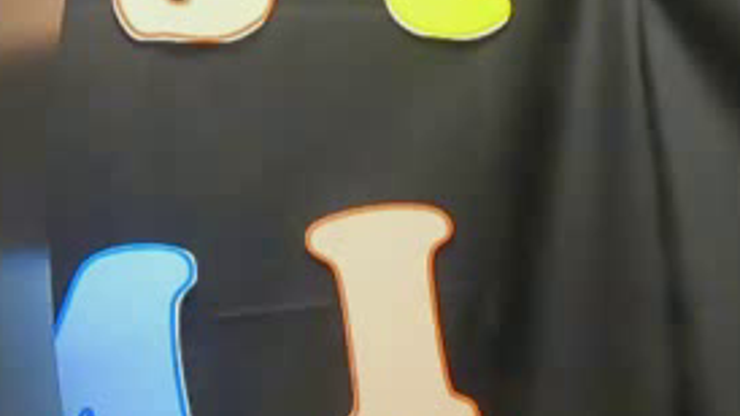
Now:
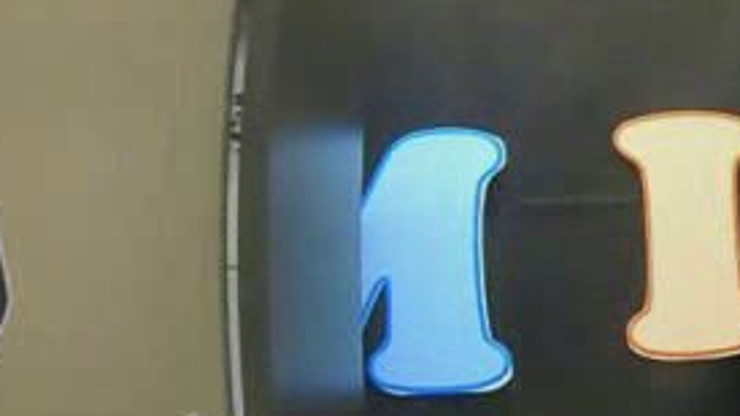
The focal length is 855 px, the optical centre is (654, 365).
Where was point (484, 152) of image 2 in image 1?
[175, 267]
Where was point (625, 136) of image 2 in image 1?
[316, 237]
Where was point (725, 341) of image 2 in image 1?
out of view
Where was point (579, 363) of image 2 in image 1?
out of view
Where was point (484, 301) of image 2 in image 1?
out of view
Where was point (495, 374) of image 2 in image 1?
out of view
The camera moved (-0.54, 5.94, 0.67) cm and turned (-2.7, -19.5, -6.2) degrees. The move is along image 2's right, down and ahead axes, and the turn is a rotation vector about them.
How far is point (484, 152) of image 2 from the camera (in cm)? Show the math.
Same point in image 1: (175, 267)
Lens distortion: too large to triangulate
Depth ≈ 83.5 cm
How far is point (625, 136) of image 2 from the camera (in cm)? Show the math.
Same point in image 1: (316, 237)
Lens distortion: too large to triangulate
Depth ≈ 87.2 cm
